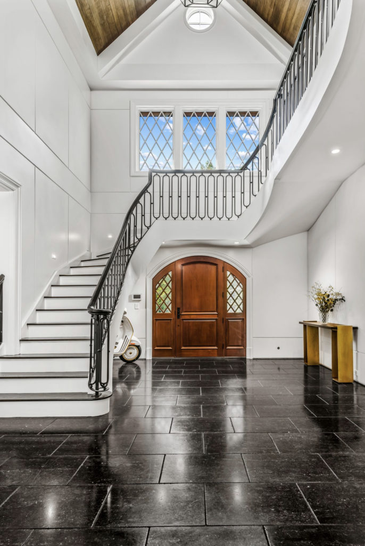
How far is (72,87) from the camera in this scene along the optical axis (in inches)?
270

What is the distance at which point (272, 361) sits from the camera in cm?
752

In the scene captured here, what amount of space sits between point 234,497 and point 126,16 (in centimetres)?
858

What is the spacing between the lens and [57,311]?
5215 mm

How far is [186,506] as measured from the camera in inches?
89.2

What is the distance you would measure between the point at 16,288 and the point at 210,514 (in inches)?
139

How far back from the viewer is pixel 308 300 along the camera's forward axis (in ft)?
26.1

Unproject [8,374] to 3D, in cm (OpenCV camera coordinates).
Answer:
(-193, 112, 427)

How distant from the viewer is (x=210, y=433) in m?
3.47

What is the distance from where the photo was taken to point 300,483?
2.55m

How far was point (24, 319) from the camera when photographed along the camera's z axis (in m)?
4.88

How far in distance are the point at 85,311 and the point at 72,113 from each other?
3.74m

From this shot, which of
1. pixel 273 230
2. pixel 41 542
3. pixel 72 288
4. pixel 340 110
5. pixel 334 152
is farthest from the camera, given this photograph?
pixel 273 230

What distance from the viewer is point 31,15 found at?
501 centimetres

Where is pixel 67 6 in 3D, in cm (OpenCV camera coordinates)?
(-172, -397, 574)

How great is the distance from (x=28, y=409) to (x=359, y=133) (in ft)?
15.2

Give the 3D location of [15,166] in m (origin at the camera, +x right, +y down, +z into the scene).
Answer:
(-1.98, -1.26, 4.57)

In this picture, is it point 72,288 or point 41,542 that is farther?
point 72,288

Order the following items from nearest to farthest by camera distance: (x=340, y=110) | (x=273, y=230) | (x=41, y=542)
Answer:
1. (x=41, y=542)
2. (x=340, y=110)
3. (x=273, y=230)

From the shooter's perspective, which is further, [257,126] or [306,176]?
[257,126]

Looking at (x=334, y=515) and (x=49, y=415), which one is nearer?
(x=334, y=515)

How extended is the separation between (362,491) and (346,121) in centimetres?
343

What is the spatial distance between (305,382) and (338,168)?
3102 mm
